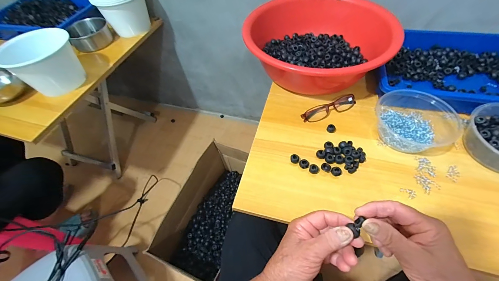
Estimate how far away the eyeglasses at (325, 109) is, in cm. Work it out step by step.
Opposite edges: (301, 118), (355, 98)
Real size ≈ 12.9 cm
Size in the image = √((355 - 301)² + (118 - 98)²) = 58 px
Focal length ≈ 220 px
Depth = focal length · real size / size in the image = 220 · 12.9 / 58 = 48.9 cm
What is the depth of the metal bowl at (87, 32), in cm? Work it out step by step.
Opposite edges: (68, 34), (113, 34)
Real size ≈ 14.9 cm
Size in the image = 113 - 68 = 45 px
Depth = focal length · real size / size in the image = 220 · 14.9 / 45 = 72.8 cm
